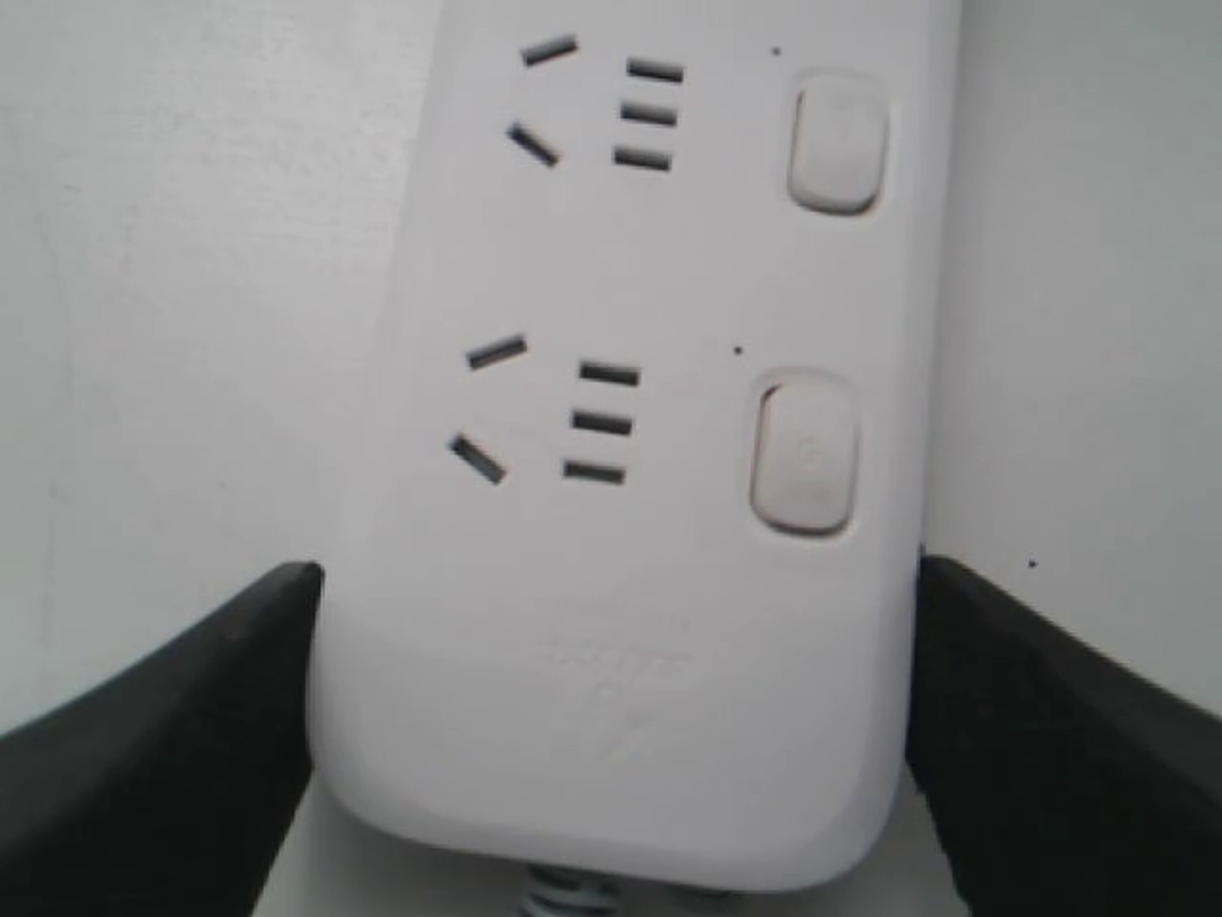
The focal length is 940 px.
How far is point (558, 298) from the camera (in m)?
0.107
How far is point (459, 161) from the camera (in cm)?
11.2
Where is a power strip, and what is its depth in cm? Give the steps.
Position in the image: (617, 625)
Opposite edges: (367, 407), (923, 451)
Span in pixels = √((923 - 367)² + (451 - 407)²) = 558 px
True span ≈ 6.3 cm
Distance = focal length · true span / span in pixels = 940 · 6.3 / 558 = 10.6 cm
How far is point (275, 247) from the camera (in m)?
0.145
